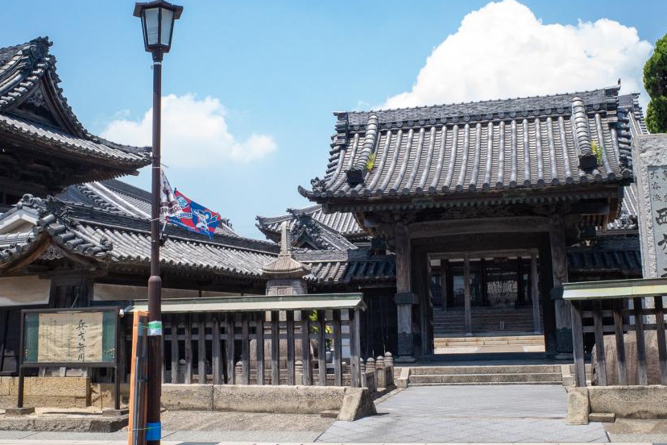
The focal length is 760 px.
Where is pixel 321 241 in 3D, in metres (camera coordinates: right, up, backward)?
(-0.44, -0.70, -28.05)

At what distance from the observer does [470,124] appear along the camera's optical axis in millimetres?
22630

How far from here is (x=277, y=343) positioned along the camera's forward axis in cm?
1336

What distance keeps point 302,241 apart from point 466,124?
27.2 ft

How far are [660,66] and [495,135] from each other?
44.0 feet

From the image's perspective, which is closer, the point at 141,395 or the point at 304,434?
the point at 141,395

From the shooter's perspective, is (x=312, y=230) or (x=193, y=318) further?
(x=312, y=230)

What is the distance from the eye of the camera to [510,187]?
18.3 m

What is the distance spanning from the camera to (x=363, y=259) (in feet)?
75.5

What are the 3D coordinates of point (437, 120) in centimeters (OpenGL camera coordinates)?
(312, 307, -2290)

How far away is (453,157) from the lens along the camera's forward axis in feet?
68.9

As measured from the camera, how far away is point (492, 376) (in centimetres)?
1728

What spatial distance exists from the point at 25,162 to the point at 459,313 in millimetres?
24494

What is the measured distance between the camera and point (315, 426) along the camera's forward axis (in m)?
12.0

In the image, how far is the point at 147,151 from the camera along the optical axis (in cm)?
2425

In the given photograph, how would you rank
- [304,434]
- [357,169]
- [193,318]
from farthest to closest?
[357,169] > [193,318] > [304,434]

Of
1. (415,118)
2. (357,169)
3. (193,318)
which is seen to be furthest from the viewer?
(415,118)

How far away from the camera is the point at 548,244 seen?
2038 centimetres

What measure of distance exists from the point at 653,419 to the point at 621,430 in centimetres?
50

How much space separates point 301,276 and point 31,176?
31.5ft

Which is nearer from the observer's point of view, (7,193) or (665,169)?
(665,169)

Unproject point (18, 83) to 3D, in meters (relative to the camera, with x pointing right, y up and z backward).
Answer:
(-9.32, 4.11, -22.12)

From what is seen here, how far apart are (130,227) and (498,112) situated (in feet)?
37.0
